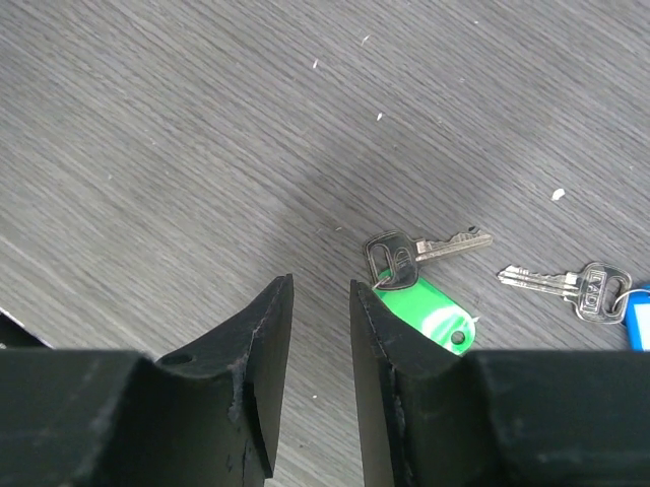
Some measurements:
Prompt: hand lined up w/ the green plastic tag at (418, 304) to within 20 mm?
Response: No.

